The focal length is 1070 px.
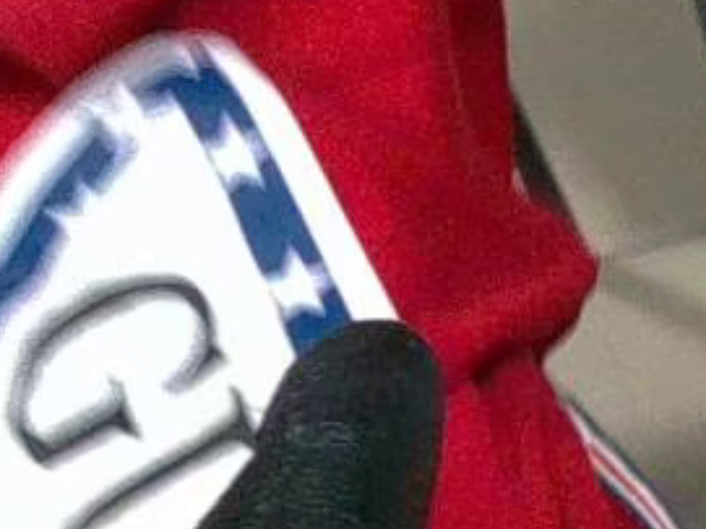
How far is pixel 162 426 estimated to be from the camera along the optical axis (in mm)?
171

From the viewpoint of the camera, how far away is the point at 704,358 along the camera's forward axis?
2.800 feet

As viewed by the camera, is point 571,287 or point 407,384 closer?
point 407,384

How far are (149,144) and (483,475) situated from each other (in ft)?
0.282

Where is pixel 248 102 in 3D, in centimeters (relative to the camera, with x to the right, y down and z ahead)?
(-1.8, -2.8, 19.1)

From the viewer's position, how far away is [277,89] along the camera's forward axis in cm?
19.3

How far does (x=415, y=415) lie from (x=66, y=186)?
13.0cm

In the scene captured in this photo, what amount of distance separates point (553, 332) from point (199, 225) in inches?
2.48

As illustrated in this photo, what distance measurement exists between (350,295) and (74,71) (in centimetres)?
7.6

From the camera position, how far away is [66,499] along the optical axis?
0.559 feet

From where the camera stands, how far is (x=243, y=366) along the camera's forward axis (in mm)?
170

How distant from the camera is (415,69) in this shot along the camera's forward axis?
0.688 feet

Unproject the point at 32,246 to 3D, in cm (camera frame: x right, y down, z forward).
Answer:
(-5.6, -0.3, 19.4)

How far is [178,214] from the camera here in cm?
18.7

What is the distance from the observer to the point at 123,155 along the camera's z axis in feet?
0.642

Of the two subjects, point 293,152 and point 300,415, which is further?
point 293,152

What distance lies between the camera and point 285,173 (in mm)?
183

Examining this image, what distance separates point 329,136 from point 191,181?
0.025 metres

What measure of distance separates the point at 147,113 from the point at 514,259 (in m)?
0.071

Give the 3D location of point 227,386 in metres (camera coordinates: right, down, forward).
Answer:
(-0.019, 0.020, 0.170)
